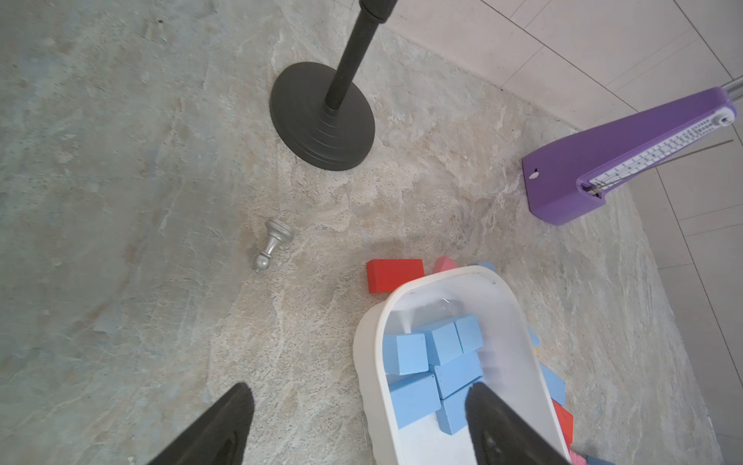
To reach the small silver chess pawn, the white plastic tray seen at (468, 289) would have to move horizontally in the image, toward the left.
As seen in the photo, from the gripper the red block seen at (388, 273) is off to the right.
